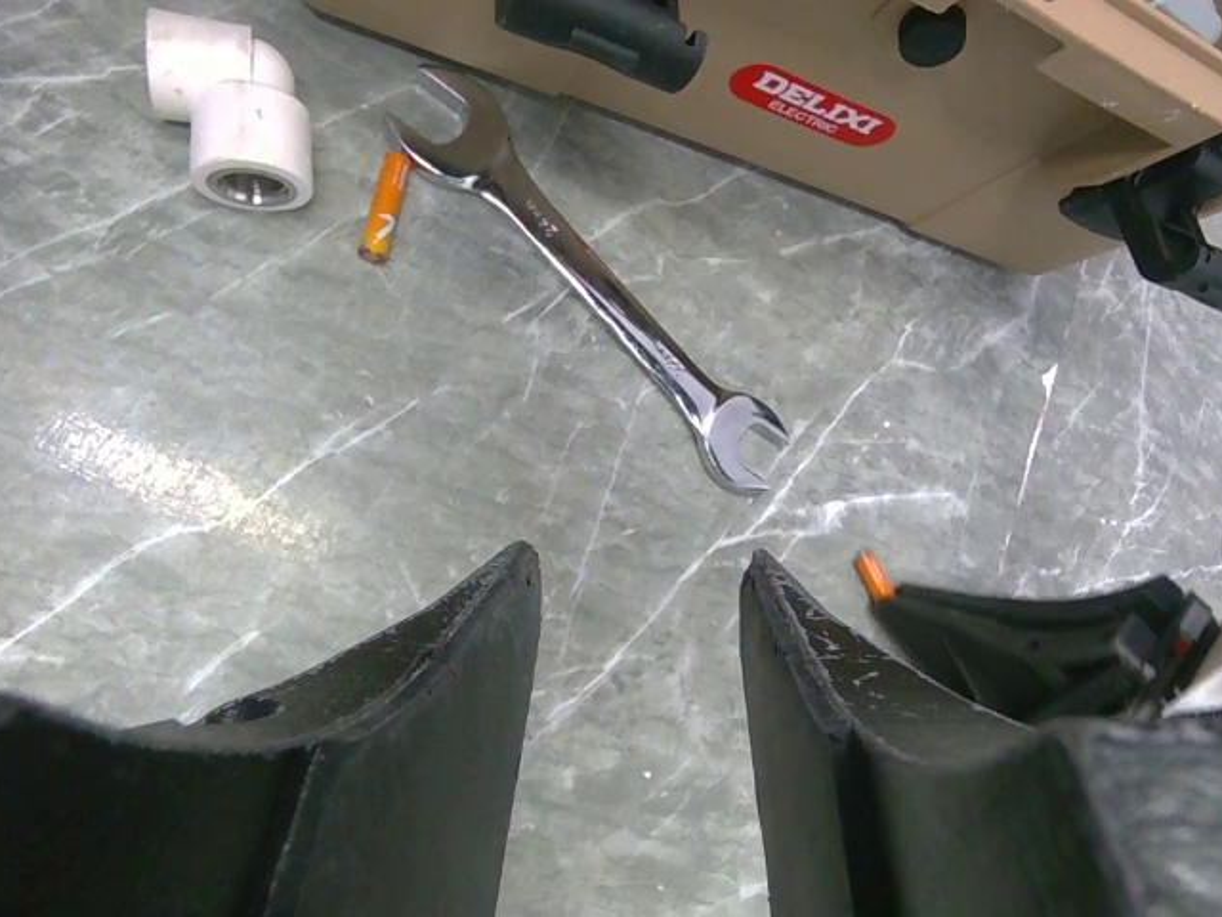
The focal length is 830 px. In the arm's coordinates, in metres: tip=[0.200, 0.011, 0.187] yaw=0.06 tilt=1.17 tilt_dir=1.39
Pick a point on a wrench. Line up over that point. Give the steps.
Wrench: pixel (470, 163)
Spot straight below the gripper: (422, 602)
Offset right in the picture: about 0.003 m
Offset up in the picture: about 0.174 m
Picture right, in the arm's axes = (cos(yaw), sin(yaw)) = (cos(0.06), sin(0.06)) = (0.998, 0.060)
Picture up, in the arm's axes = (-sin(yaw), cos(yaw)) = (-0.060, 0.998)
Move = offset right * picture right + offset up * picture up = 0.003 * (0.998, 0.060) + 0.174 * (-0.060, 0.998) = (-0.007, 0.174) m
Goal = tip + move = (0.200, 0.011) + (-0.007, 0.174) = (0.193, 0.185) m
Distance to move = sqrt((-0.007)^2 + 0.174^2) = 0.174 m
Already lined up (within 0.02 m)? 0.174 >= 0.02, so no
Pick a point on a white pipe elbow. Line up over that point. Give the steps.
White pipe elbow: pixel (218, 75)
Spot straight below the gripper: (422, 602)
Offset right in the picture: about -0.086 m
Offset up in the picture: about 0.166 m
Picture right, in the arm's axes = (cos(yaw), sin(yaw)) = (cos(0.06), sin(0.06)) = (0.998, 0.060)
Picture up, in the arm's axes = (-sin(yaw), cos(yaw)) = (-0.060, 0.998)
Move = offset right * picture right + offset up * picture up = -0.086 * (0.998, 0.060) + 0.166 * (-0.060, 0.998) = (-0.096, 0.161) m
Goal = tip + move = (0.200, 0.011) + (-0.096, 0.161) = (0.104, 0.172) m
Distance to move = sqrt((-0.096)^2 + 0.161^2) = 0.187 m
Already lined up (within 0.02 m)? 0.187 >= 0.02, so no
